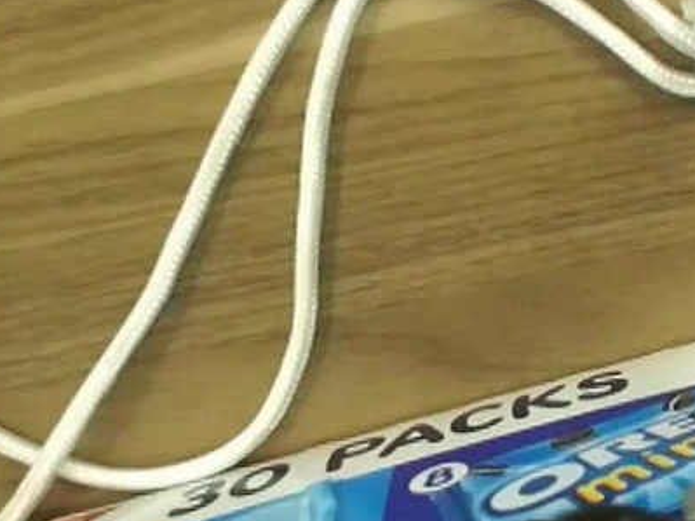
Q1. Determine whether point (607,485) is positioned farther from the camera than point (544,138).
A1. No

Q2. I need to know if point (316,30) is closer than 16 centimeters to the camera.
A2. No

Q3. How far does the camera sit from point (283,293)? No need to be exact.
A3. Estimated at 37 centimeters.

